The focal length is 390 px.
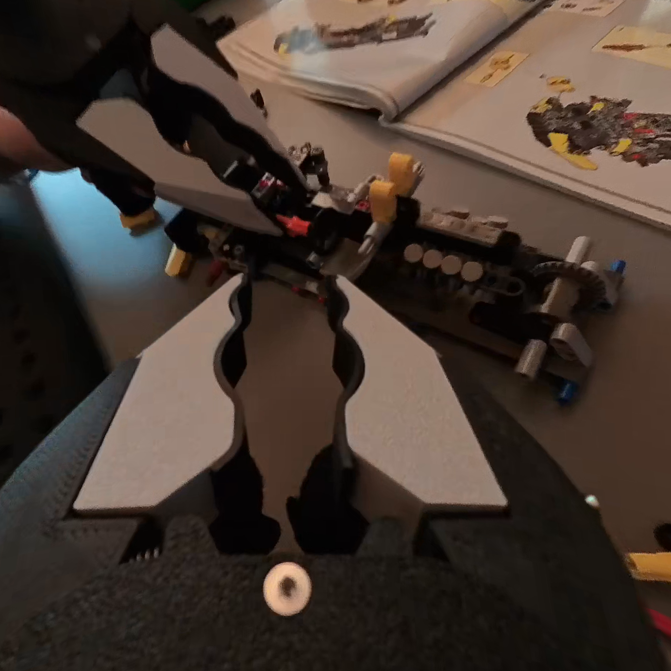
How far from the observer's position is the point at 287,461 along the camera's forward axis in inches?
6.72

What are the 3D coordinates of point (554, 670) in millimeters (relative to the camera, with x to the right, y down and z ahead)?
(23, 37, 48)

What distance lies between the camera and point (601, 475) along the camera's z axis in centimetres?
15.4

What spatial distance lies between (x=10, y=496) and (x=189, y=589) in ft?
0.12

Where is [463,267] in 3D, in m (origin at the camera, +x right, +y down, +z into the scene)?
(0.049, -0.028, 0.162)

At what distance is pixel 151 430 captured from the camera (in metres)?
0.07

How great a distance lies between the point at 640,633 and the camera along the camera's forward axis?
0.06 m

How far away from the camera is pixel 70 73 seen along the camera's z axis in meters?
0.15

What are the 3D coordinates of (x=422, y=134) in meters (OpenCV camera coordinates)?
(0.053, -0.132, 0.257)

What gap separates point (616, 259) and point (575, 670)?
0.638 ft

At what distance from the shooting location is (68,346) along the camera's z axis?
7.81 inches

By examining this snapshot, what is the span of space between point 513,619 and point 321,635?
2.3 centimetres

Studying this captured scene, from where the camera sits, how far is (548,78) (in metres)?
0.26

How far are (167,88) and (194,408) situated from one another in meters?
0.18

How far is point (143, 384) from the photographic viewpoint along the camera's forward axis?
0.08 metres

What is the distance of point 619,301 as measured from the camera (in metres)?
0.19

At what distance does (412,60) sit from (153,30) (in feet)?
0.61

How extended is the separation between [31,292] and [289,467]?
194 millimetres
